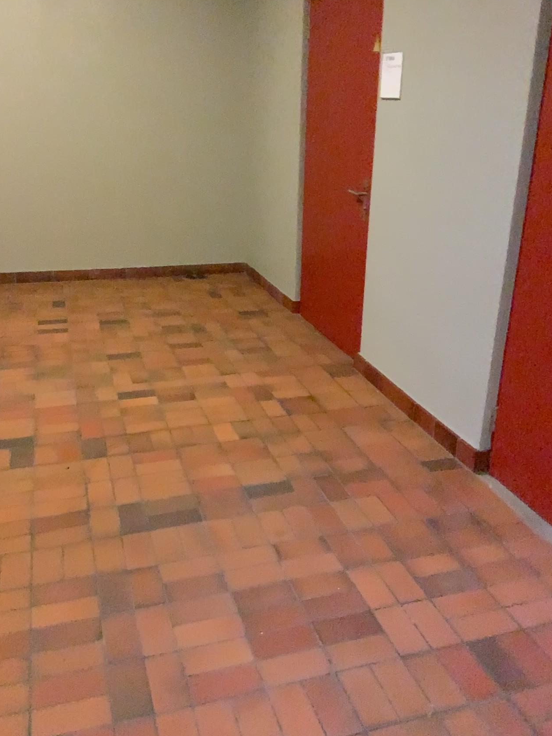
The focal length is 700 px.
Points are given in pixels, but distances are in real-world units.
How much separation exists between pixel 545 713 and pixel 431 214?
7.00 ft

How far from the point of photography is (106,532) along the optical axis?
2.54 meters

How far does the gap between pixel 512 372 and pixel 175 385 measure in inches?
72.4

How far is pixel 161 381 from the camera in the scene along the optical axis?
3.89 m

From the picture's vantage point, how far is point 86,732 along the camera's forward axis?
174 cm

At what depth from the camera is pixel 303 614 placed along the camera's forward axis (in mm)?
2167

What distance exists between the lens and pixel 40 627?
207 centimetres

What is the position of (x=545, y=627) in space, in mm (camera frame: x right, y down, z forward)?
(822, 793, 2137)

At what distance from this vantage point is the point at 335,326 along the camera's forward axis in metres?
4.51

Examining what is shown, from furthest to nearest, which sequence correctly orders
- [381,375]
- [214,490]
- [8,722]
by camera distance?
1. [381,375]
2. [214,490]
3. [8,722]

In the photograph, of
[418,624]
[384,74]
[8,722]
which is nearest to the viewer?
[8,722]

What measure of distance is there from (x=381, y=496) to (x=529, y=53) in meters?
1.74

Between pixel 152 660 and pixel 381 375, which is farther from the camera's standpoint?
pixel 381 375

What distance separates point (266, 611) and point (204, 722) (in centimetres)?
45

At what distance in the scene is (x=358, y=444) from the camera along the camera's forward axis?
10.7 feet

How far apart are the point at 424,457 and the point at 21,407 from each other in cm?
202

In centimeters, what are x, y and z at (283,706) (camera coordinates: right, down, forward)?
(2, 89, 183)

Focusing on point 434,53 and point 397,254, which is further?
point 397,254

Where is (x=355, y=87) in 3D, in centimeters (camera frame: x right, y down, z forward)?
(46, -161, 398)

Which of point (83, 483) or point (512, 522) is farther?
point (83, 483)

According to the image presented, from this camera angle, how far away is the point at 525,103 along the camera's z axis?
2.51 meters

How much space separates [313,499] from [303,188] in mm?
2653

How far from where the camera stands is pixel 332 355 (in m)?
4.37
